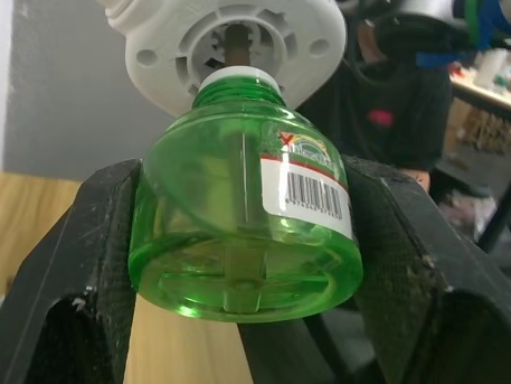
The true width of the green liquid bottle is 3.8 centimetres.
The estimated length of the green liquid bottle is 5.5 centimetres.
